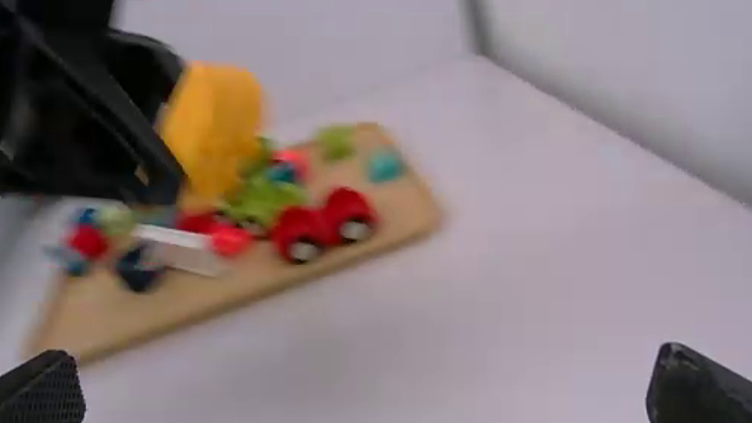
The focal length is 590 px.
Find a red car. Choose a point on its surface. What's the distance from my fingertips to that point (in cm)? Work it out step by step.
Where the fingertips would meet: pixel (363, 379), depth ≈ 9.5 cm
Red car: pixel (305, 231), depth ≈ 51.0 cm
Forward = object depth − fingertip depth = 51.0 − 9.5 = 41.5 cm
Right of the fingertips ≈ -4.7 cm
Down from the fingertips ≈ 2.3 cm
Straight-line distance = √(forward² + right² + down²) = √(41.5² + (-4.7)² + 2.3²) = 41.8 cm
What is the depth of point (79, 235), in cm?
62.8
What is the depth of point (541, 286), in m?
0.42
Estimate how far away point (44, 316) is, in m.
0.55
